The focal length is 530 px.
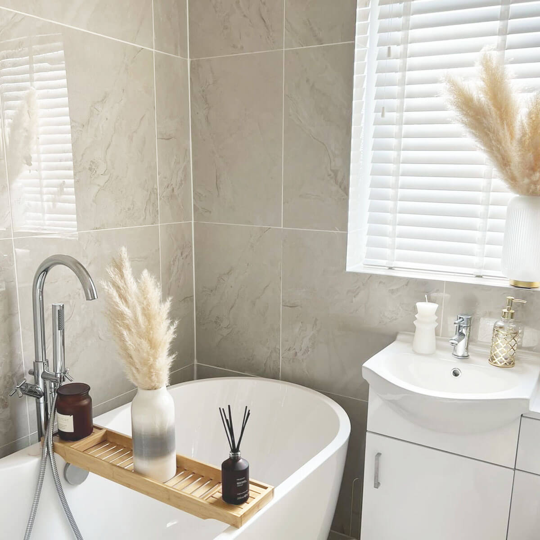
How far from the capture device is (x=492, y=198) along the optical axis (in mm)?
1808

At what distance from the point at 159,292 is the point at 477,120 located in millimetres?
1025

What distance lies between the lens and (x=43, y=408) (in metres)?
1.59

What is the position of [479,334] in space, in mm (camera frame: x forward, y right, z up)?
(1780, 696, -214)

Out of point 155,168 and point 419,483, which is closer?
point 419,483

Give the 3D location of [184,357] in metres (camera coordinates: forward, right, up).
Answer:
(2.34, -0.37, -0.38)

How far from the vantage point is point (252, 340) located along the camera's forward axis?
2.24m

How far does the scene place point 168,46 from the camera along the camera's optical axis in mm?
2086

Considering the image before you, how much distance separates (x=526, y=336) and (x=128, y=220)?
143 centimetres

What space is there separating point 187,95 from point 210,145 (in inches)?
9.1

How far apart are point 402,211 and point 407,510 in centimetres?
101

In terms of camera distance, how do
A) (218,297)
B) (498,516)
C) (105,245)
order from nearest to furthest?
1. (498,516)
2. (105,245)
3. (218,297)

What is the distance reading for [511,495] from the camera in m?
1.43

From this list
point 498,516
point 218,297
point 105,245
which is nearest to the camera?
point 498,516

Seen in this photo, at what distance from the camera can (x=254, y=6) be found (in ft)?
6.61

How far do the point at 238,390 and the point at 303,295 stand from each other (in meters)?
0.47

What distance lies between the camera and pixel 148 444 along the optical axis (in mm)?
1341

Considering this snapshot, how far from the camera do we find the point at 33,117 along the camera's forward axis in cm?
162

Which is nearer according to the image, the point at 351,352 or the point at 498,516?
the point at 498,516

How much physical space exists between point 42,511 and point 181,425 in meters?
0.61

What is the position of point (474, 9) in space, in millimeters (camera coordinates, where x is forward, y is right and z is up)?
(1751, 670, 854)

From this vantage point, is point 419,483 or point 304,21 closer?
point 419,483

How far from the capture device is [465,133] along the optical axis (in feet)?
5.26
